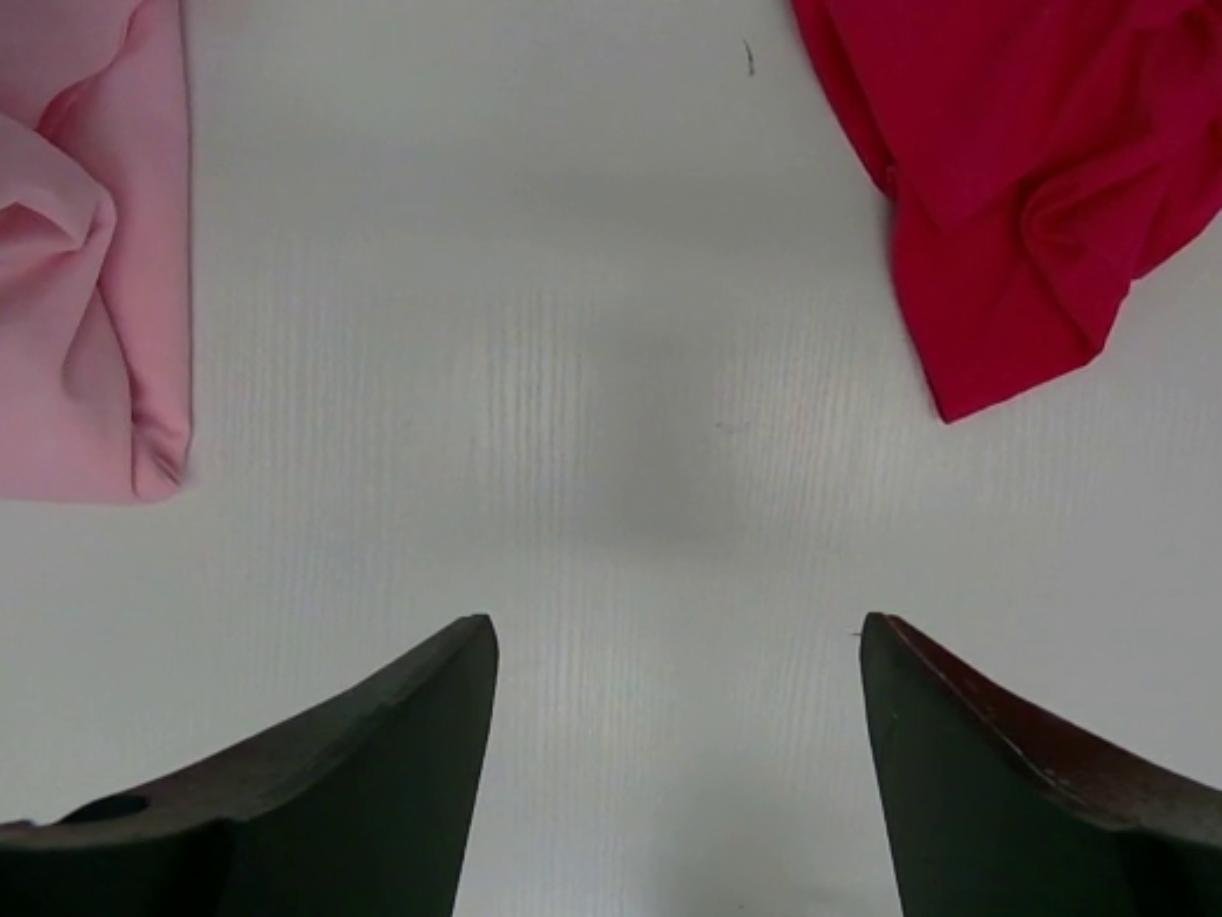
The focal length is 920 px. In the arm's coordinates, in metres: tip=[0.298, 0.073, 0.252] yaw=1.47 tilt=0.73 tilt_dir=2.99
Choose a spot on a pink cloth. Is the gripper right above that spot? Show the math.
Pink cloth: pixel (57, 62)
Where the gripper would land: (659, 479)
Error right in the picture ~ -0.218 m
Error up in the picture ~ 0.158 m
Picture right, in the arm's axes = (cos(yaw), sin(yaw)) = (cos(1.47), sin(1.47)) = (0.101, 0.995)
Picture up, in the arm's axes = (-sin(yaw), cos(yaw)) = (-0.995, 0.101)
Move = error right * picture right + error up * picture up = -0.218 * (0.101, 0.995) + 0.158 * (-0.995, 0.101) = (-0.179, -0.201) m
New position = tip + move = (0.298, 0.073) + (-0.179, -0.201) = (0.119, -0.128) m
Distance to move = sqrt((-0.179)**2 + (-0.201)**2) = 0.269 m
Lined up (within 0.02 m)? 0.269 >= 0.02, so no
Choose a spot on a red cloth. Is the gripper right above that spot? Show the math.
Red cloth: pixel (1058, 113)
Where the gripper would land: (659, 479)
Error right in the picture ~ 0.147 m
Error up in the picture ~ 0.136 m
Picture right, in the arm's axes = (cos(yaw), sin(yaw)) = (cos(1.47), sin(1.47)) = (0.101, 0.995)
Picture up, in the arm's axes = (-sin(yaw), cos(yaw)) = (-0.995, 0.101)
Move = error right * picture right + error up * picture up = 0.147 * (0.101, 0.995) + 0.136 * (-0.995, 0.101) = (-0.120, 0.160) m
New position = tip + move = (0.298, 0.073) + (-0.120, 0.160) = (0.178, 0.233) m
Distance to move = sqrt((-0.120)**2 + 0.160**2) = 0.200 m
Lined up (within 0.02 m)? 0.200 >= 0.02, so no
